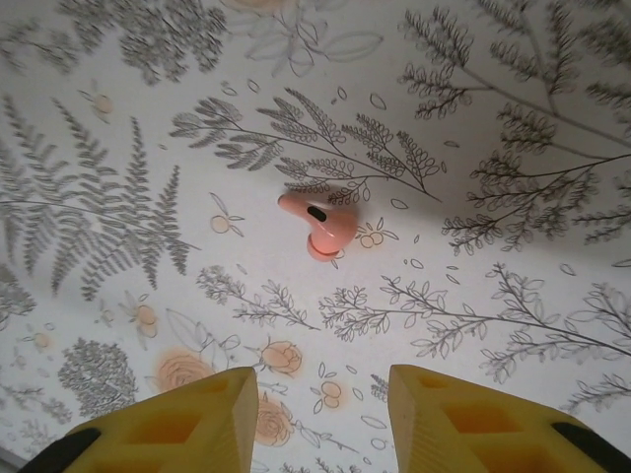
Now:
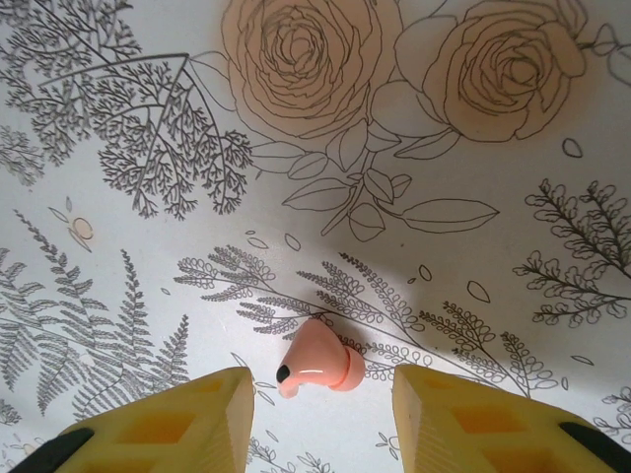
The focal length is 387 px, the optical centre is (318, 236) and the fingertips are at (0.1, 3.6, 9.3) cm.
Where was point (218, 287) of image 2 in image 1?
[202, 134]
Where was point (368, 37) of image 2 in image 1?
out of view
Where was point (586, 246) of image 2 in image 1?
[438, 54]
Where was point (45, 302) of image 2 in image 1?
[68, 177]
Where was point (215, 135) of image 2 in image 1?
[201, 13]
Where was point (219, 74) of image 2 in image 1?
out of view
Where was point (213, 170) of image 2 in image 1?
[200, 40]
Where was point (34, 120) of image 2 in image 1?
[75, 22]
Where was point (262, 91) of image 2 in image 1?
out of view
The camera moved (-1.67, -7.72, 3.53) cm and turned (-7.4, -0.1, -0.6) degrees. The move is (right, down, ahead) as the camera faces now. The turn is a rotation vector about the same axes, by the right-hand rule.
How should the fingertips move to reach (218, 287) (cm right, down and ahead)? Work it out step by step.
In image 1: (202, 134)
Lens distortion: small
Corrected for the turn = (202, 134) rotated by (7.4, 0.1, 0.6) degrees = (199, 77)
Disparity in y = 77 - 287 = -210 px
Pixels from centre = 77 - 236 = -159 px
Depth = (focal length · move down - pixels from centre · move ahead) / disparity = (387 · (-7.72) - (-159) · 3.53) / (-210) = (-2987.64 - (-561.27)) / (-210) = -2426.37 / (-210) = 11.6 cm
Right of the camera = (x - centre x) · depth / focal length = (218 - 318) · 11.6 / 387 = -3.0 cm
Down from the camera = (y - centre y) · depth / focal length = (287 - 236) · 11.6 / 387 = 1.5 cm
Offset = (right, down, depth) - fingertips = (-3.0, 1.5, 11.6) - (0.1, 3.6, 9.3) = (-3.1, -2.1, 2.3) cm
Would the fingertips close on that exact spot? no
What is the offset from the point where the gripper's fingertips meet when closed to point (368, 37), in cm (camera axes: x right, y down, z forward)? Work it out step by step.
In image 1: out of view, so can't triangulate
Depth by eye ≈ 7.9 cm
Right of the camera = (x - centre x) · depth / focal length = (368 - 318) · 7.9 / 387 = 1.0 cm
Down from the camera = (y - centre y) · depth / focal length = (37 - 236) · 7.9 / 387 = -4.1 cm
Offset = (right, down, depth) - fingertips = (1.0, -4.1, 7.9) - (0.1, 3.6, 9.3) = (0.9, -7.7, -1.4) cm
Would the fingertips close on that exact spot? no
